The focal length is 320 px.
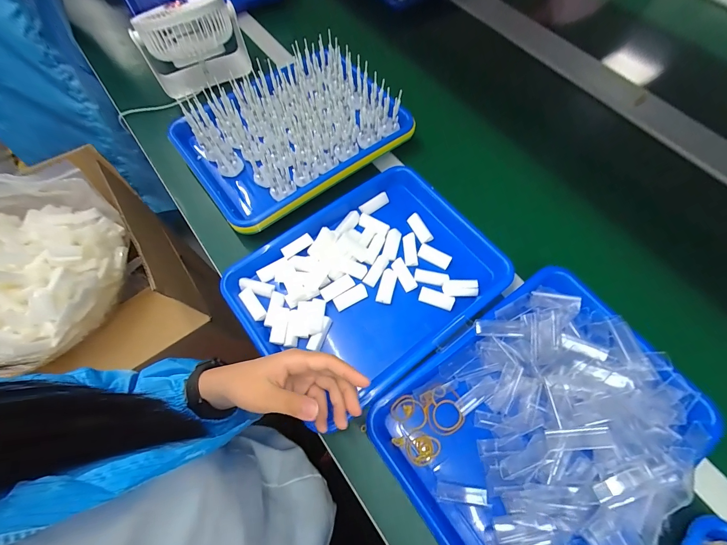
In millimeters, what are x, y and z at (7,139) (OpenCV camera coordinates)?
(-888, -331, 801)

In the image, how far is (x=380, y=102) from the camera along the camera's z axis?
505 mm

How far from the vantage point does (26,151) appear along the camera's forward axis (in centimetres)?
80.9

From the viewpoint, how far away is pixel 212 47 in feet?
1.803

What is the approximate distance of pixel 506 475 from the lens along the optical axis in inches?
13.30

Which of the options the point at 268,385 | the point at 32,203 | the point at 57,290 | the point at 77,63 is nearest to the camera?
the point at 268,385

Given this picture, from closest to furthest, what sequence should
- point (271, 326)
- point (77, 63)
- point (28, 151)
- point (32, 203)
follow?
point (271, 326), point (32, 203), point (77, 63), point (28, 151)

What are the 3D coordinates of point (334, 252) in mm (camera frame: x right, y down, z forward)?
(-40, -28, 445)

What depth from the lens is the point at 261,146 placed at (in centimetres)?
50.9

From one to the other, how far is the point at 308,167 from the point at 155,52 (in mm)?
334

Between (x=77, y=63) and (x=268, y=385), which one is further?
(x=77, y=63)

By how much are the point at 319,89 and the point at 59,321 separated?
59.1cm

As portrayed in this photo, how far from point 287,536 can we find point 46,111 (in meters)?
1.016

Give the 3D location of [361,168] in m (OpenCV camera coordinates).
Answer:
(-0.003, -0.165, 0.510)

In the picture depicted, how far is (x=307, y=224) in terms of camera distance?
459mm

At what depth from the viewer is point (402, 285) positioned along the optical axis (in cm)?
44.1

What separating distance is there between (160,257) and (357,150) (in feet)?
1.540

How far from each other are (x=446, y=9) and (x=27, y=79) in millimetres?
961

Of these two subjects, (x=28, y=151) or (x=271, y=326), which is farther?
(x=28, y=151)

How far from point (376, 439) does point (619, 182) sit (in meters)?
0.954

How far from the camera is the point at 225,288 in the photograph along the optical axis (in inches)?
16.70

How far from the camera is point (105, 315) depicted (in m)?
0.655

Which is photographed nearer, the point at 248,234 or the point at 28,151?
the point at 248,234
